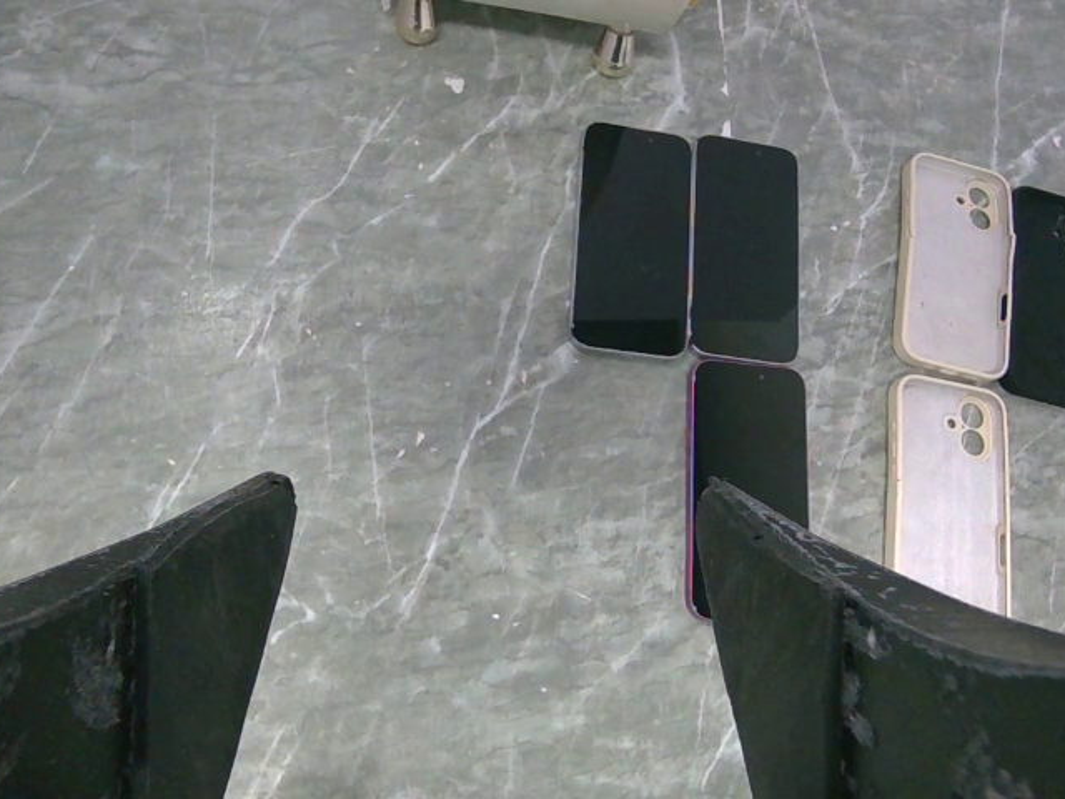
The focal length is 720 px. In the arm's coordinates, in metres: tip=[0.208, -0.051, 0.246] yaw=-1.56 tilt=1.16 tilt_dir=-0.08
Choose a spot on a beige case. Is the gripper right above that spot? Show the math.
Beige case: pixel (947, 481)
Where the gripper would land: (422, 553)
Error right in the image ≈ 0.315 m
Error up in the image ≈ 0.047 m
Image right, in the arm's axes = (cos(yaw), sin(yaw)) = (cos(-1.56), sin(-1.56)) = (0.011, -1.000)
Image up, in the arm's axes = (-sin(yaw), cos(yaw)) = (1.000, 0.011)
Move = error right * image right + error up * image up = 0.315 * (0.011, -1.000) + 0.047 * (1.000, 0.011) = (0.050, -0.314) m
Target = tip + move = (0.208, -0.051) + (0.050, -0.314) = (0.258, -0.365) m
Length of the move = sqrt(0.050^2 + (-0.314)^2) = 0.318 m
Lined up (within 0.02 m)? 0.318 >= 0.02, so no
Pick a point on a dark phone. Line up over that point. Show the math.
Dark phone: pixel (634, 187)
Where the gripper would land: (422, 553)
Error right in the image ≈ 0.118 m
Error up in the image ≈ 0.220 m
Image right, in the arm's axes = (cos(yaw), sin(yaw)) = (cos(-1.56), sin(-1.56)) = (0.011, -1.000)
Image up, in the arm's axes = (-sin(yaw), cos(yaw)) = (1.000, 0.011)
Move = error right * image right + error up * image up = 0.118 * (0.011, -1.000) + 0.220 * (1.000, 0.011) = (0.221, -0.116) m
Target = tip + move = (0.208, -0.051) + (0.221, -0.116) = (0.429, -0.167) m
Length of the move = sqrt(0.221^2 + (-0.116)^2) = 0.250 m
Lined up before the move (within 0.02 m)? 0.250 >= 0.02, so no
